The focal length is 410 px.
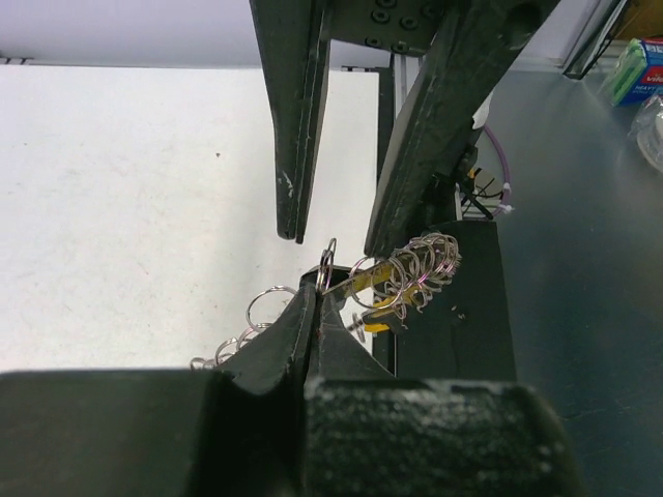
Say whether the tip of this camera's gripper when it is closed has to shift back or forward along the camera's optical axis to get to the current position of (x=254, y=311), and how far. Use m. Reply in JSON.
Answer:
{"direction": "forward", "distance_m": 0.344}

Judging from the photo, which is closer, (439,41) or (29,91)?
(439,41)

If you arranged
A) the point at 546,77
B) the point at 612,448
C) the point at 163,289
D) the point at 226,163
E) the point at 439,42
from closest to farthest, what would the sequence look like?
the point at 439,42 → the point at 612,448 → the point at 163,289 → the point at 226,163 → the point at 546,77

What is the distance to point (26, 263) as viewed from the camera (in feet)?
1.749

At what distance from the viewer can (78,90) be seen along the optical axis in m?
0.685

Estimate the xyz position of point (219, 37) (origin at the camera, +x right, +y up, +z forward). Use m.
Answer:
(-0.193, 0.377, 0.707)

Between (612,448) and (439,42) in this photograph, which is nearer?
(439,42)

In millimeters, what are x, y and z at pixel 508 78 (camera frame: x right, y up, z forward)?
(295, 288, 665)

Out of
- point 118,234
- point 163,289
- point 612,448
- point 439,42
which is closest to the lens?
point 439,42

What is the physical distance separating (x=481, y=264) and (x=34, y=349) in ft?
1.811

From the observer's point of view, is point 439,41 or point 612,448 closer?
point 439,41

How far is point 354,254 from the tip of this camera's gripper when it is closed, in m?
0.379

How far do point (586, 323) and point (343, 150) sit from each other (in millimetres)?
390

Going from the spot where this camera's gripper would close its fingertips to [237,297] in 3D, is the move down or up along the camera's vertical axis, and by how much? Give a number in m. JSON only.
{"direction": "down", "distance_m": 0.038}

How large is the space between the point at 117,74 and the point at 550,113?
2.373 feet

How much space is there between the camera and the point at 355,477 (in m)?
0.029

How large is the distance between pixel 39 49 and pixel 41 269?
1.612ft

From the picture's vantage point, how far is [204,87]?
67.9 centimetres

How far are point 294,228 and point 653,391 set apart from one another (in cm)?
49.2

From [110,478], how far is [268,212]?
1.770 ft

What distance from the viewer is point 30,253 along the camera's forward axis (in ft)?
1.770

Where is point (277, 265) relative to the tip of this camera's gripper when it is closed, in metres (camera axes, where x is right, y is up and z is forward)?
(-0.062, 0.001, 0.372)

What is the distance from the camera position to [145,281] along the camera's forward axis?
516 millimetres

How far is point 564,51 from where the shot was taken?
0.662m

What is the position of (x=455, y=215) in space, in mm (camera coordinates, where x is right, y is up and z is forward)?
(167, 49, 541)

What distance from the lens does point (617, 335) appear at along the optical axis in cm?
46.6

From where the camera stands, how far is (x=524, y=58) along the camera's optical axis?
0.675m
